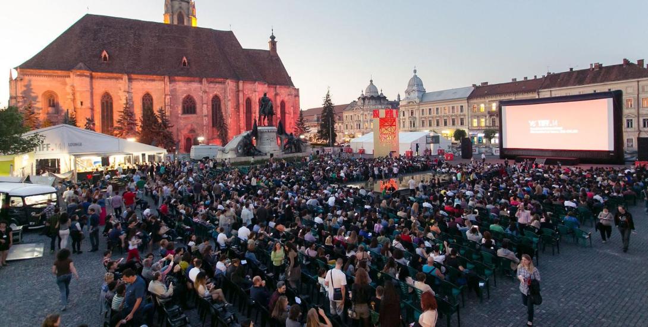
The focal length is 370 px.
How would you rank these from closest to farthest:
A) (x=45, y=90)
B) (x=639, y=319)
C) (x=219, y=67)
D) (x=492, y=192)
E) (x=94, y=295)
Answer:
(x=639, y=319) < (x=94, y=295) < (x=492, y=192) < (x=45, y=90) < (x=219, y=67)

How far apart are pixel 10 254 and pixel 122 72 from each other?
4258cm

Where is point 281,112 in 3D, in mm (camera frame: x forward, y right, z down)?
(60625, -6883, -8231)

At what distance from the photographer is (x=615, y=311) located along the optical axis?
690cm

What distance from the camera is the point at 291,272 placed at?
729 centimetres

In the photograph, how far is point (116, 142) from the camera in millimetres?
24484

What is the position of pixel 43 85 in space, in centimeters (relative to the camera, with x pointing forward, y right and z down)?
(4225, -3170, -882)

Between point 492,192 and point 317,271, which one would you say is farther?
point 492,192

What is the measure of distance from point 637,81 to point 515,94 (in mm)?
15930

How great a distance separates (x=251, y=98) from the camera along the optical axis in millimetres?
55219

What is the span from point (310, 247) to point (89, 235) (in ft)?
24.1

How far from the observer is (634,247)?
1055 centimetres

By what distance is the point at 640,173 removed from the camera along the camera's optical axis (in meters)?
19.5

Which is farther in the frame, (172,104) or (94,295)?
(172,104)

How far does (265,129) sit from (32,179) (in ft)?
61.5

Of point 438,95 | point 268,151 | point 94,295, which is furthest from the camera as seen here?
point 438,95

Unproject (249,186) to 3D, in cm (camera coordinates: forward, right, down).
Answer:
(1886, -373, 115)

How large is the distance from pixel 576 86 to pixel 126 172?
5882 centimetres

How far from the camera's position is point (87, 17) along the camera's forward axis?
158 feet

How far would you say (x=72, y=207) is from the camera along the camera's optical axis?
11727 millimetres

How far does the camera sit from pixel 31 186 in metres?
13.0

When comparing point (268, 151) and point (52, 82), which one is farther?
point (52, 82)

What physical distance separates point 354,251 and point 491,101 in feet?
211
